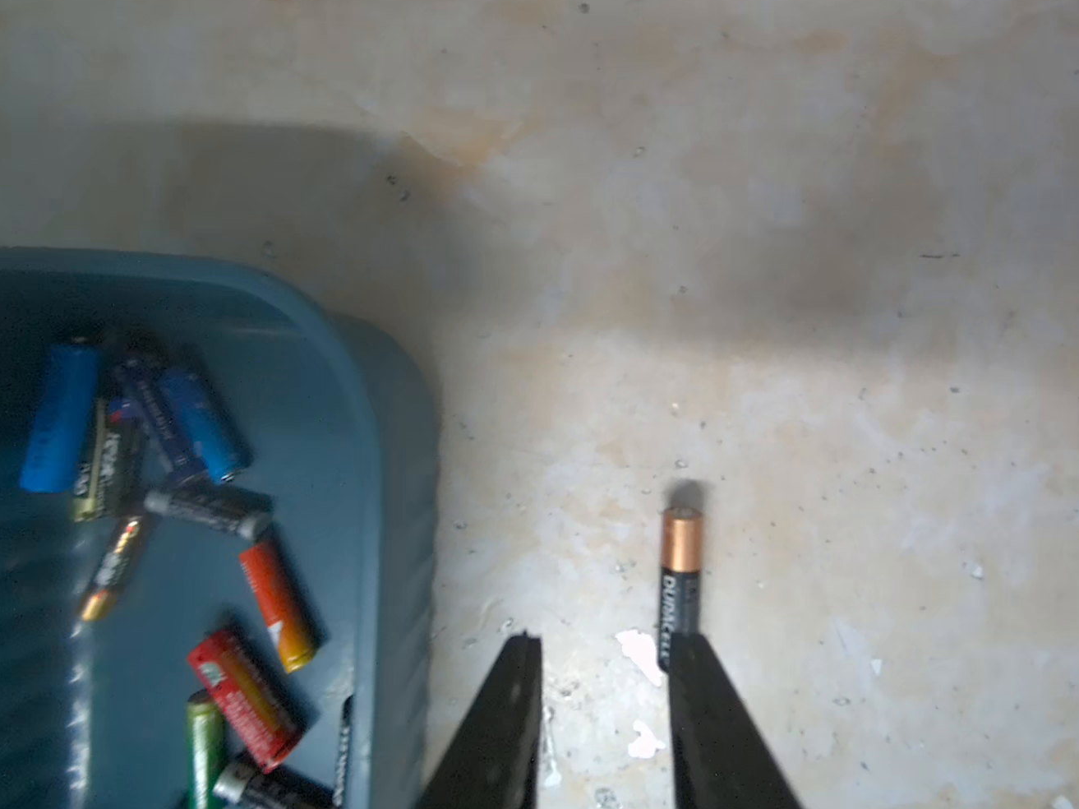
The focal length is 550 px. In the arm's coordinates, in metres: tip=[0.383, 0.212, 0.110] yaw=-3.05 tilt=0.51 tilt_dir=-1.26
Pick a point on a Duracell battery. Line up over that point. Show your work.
Duracell battery: at (681, 521)
Going straight down, the gripper lands at: (625, 524)
Offset right in the picture ≈ 0.018 m
Offset up in the picture ≈ 0.004 m
Picture right, in the arm's axes = (cos(yaw), sin(yaw)) = (cos(-3.05), sin(-3.05)) = (-0.996, -0.091)
Picture up, in the arm's axes = (-sin(yaw), cos(yaw)) = (0.091, -0.996)
Move = offset right * picture right + offset up * picture up = 0.018 * (-0.996, -0.091) + 0.004 * (0.091, -0.996) = (-0.018, -0.006) m
Target = tip + move = (0.383, 0.212) + (-0.018, -0.006) = (0.365, 0.206) m
Distance to move = sqrt((-0.018)^2 + (-0.006)^2) = 0.019 m
Lined up to begin with (within 0.02 m)? 0.019 < 0.02, so yes
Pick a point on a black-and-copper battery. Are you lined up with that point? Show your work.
Black-and-copper battery: at (122, 552)
Going straight down, the gripper lands at: (625, 524)
Offset right in the picture ≈ -0.183 m
Offset up in the picture ≈ -0.015 m
Picture right, in the arm's axes = (cos(yaw), sin(yaw)) = (cos(-3.05), sin(-3.05)) = (-0.996, -0.091)
Picture up, in the arm's axes = (-sin(yaw), cos(yaw)) = (0.091, -0.996)
Move = offset right * picture right + offset up * picture up = -0.183 * (-0.996, -0.091) + (-0.015) * (0.091, -0.996) = (0.181, 0.032) m
Target = tip + move = (0.383, 0.212) + (0.181, 0.032) = (0.564, 0.244) m
Distance to move = sqrt(0.181^2 + 0.032^2) = 0.184 m
Lined up (within 0.02 m)? 0.184 >= 0.02, so no
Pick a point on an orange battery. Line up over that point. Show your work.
Orange battery: at (260, 559)
Going straight down, the gripper lands at: (625, 524)
Offset right in the picture ≈ -0.129 m
Offset up in the picture ≈ -0.015 m
Picture right, in the arm's axes = (cos(yaw), sin(yaw)) = (cos(-3.05), sin(-3.05)) = (-0.996, -0.091)
Picture up, in the arm's axes = (-sin(yaw), cos(yaw)) = (0.091, -0.996)
Move = offset right * picture right + offset up * picture up = -0.129 * (-0.996, -0.091) + (-0.015) * (0.091, -0.996) = (0.127, 0.027) m
Target = tip + move = (0.383, 0.212) + (0.127, 0.027) = (0.510, 0.239) m
Distance to move = sqrt(0.127^2 + 0.027^2) = 0.130 m
Lined up to begin with (within 0.02 m)? 0.130 >= 0.02, so no
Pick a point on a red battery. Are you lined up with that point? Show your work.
Red battery: at (254, 709)
Going straight down, the gripper lands at: (625, 524)
Offset right in the picture ≈ -0.128 m
Offset up in the picture ≈ -0.063 m
Picture right, in the arm's axes = (cos(yaw), sin(yaw)) = (cos(-3.05), sin(-3.05)) = (-0.996, -0.091)
Picture up, in the arm's axes = (-sin(yaw), cos(yaw)) = (0.091, -0.996)
Move = offset right * picture right + offset up * picture up = -0.128 * (-0.996, -0.091) + (-0.063) * (0.091, -0.996) = (0.122, 0.074) m
Target = tip + move = (0.383, 0.212) + (0.122, 0.074) = (0.505, 0.286) m
Distance to move = sqrt(0.122^2 + 0.074^2) = 0.143 m
Lined up (within 0.02 m)? 0.143 >= 0.02, so no
